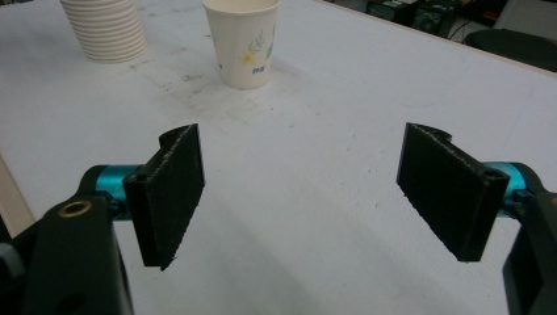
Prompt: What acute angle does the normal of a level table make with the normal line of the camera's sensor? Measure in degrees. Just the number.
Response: 45

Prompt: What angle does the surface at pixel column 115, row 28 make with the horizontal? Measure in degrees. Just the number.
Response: 86

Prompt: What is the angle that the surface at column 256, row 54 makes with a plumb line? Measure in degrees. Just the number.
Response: 4

